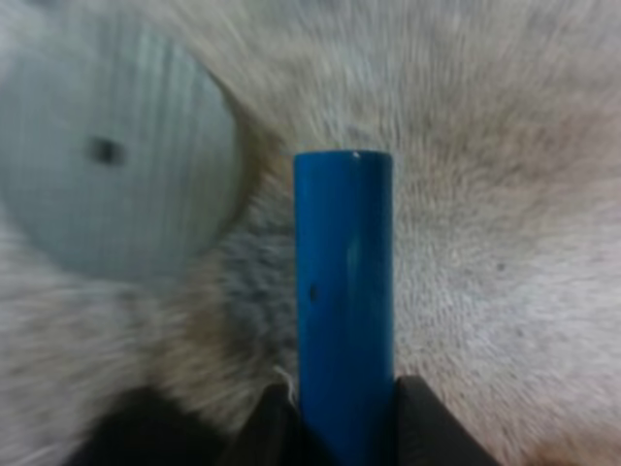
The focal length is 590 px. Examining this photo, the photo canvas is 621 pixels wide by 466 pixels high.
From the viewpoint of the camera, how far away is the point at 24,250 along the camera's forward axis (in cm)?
13.5

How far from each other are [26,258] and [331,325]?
0.087 meters

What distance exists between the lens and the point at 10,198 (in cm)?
13.2

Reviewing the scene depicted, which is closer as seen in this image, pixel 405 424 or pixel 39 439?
pixel 405 424

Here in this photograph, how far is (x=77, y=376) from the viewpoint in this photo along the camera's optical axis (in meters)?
0.141

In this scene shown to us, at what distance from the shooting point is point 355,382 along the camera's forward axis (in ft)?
0.271

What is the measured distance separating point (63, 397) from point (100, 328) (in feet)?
0.063

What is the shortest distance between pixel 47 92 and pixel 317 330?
86 mm

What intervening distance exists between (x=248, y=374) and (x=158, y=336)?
0.023 meters

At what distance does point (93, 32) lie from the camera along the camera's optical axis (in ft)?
0.414

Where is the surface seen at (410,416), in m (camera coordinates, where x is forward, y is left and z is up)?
(0.079, -0.012, -0.023)

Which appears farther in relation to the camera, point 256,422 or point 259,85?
point 259,85

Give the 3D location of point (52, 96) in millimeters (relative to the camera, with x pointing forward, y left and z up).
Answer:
(128, 58, 32)

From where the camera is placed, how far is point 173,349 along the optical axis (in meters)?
0.142

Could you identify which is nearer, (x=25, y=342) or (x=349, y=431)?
(x=349, y=431)

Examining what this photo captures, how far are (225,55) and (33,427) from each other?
99 millimetres

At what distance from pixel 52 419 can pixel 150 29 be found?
93 millimetres

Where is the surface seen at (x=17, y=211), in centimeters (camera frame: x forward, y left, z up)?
(13.2, 6.8, 0.7)

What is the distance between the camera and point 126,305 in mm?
139

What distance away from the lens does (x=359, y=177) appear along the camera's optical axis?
7.9 cm

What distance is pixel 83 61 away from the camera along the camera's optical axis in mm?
127
